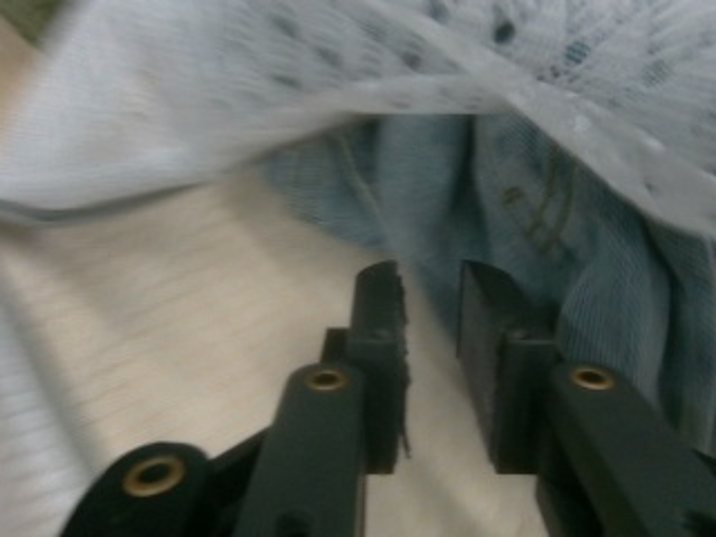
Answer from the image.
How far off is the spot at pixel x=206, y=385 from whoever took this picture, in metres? 0.137
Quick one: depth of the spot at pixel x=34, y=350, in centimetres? 13.4
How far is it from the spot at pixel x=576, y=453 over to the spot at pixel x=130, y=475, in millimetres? 53
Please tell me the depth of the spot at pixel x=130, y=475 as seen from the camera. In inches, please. 2.2
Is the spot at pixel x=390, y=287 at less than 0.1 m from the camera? yes
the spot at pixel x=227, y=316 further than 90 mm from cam yes
